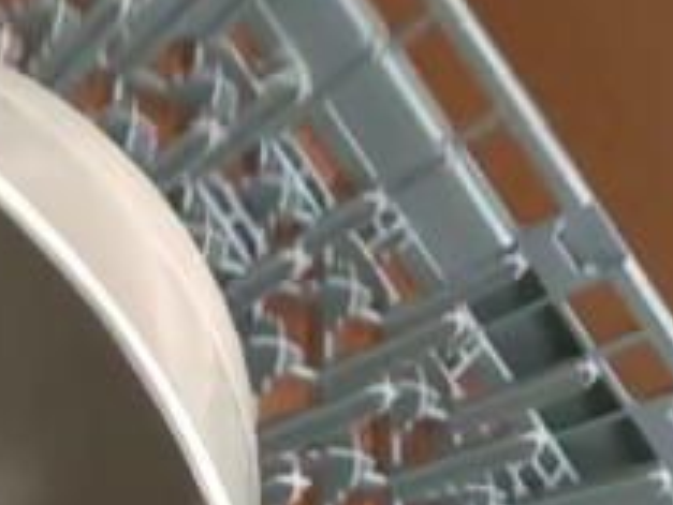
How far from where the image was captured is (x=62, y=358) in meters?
0.127

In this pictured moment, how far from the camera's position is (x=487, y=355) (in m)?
0.466

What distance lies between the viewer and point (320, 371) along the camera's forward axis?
425mm

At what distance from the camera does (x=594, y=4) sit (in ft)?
1.651

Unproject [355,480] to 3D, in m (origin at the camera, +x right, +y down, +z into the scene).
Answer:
(0.007, 0.090, 0.415)

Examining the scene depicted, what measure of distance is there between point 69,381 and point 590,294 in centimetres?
35.5

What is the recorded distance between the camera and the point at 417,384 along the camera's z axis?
460mm

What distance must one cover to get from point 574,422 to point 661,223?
4.84 inches

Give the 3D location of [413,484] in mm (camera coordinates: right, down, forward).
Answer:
(30, 93, 424)

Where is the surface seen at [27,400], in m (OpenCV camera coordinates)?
(-0.040, 0.019, 0.133)

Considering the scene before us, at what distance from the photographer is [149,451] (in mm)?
123

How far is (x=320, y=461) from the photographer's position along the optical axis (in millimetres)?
411

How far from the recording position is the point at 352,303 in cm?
44.0

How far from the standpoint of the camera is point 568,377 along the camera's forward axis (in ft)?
1.468
